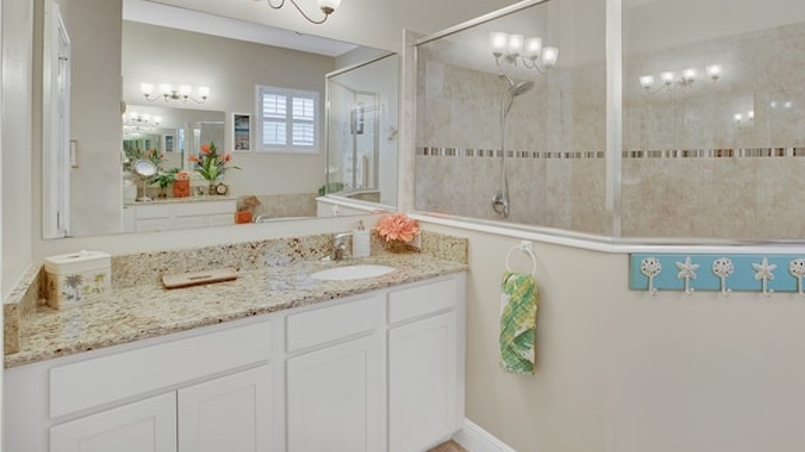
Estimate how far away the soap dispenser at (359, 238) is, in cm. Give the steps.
Endpoints: (361, 219), (361, 258)
Actual span ≈ 20.1 cm
Apparent span = 258 - 219 = 39 px
Focal length ≈ 450 px
Distance from the camera = focal length × actual span / apparent span = 450 × 20.1 / 39 = 231.9 cm
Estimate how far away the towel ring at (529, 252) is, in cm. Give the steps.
Endpoints: (531, 242), (531, 275)
Actual span ≈ 14.3 cm
Apparent span = 275 - 242 = 33 px
Distance from the camera = focal length × actual span / apparent span = 450 × 14.3 / 33 = 195.0 cm
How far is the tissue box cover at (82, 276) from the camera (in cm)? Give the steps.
Endpoints: (45, 279), (111, 279)
Actual span ≈ 22.3 cm
Apparent span = 111 - 45 = 66 px
Distance from the camera = focal length × actual span / apparent span = 450 × 22.3 / 66 = 152.0 cm
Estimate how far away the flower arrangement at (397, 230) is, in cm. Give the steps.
Endpoints: (374, 228), (420, 228)
Actual span ≈ 24.5 cm
Apparent span = 420 - 374 = 46 px
Distance from the camera = focal length × actual span / apparent span = 450 × 24.5 / 46 = 239.7 cm
